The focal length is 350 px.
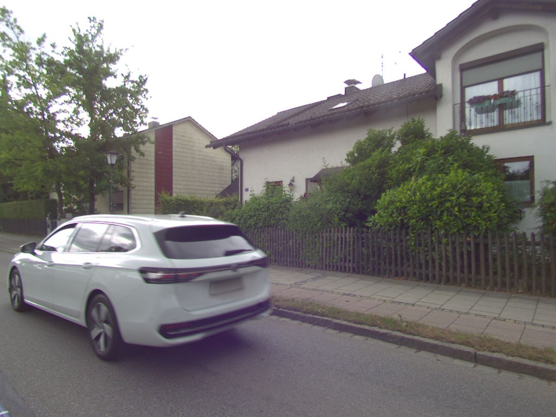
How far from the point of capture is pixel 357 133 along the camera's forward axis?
1286 cm

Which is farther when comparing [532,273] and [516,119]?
[516,119]

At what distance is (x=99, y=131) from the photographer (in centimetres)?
2174

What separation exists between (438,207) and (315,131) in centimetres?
772

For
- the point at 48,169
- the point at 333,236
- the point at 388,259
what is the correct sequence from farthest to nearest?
1. the point at 48,169
2. the point at 333,236
3. the point at 388,259

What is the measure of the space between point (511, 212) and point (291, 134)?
30.6 ft

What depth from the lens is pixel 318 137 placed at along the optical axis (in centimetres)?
1387

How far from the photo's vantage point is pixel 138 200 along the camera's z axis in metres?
23.3

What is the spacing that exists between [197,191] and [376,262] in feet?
70.2

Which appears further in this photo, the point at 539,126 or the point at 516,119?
the point at 516,119

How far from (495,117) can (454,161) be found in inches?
138

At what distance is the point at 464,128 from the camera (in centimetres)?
1071

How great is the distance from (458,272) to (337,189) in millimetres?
3504

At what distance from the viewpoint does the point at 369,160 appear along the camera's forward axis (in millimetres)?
9032

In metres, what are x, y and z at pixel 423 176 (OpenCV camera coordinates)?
(3.07, -0.67, 7.76)

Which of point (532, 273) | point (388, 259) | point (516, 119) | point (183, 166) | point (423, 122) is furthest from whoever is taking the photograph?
point (183, 166)

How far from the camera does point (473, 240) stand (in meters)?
6.65

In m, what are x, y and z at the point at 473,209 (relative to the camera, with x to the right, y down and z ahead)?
(3.54, 0.01, 6.70)

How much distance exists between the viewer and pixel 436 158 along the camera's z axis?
806cm

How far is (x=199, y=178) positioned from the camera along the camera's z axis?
2740 centimetres

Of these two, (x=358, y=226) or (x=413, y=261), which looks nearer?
(x=413, y=261)

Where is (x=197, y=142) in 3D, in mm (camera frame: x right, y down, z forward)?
(-6393, -5040, 27319)

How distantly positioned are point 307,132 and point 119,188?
15616 mm
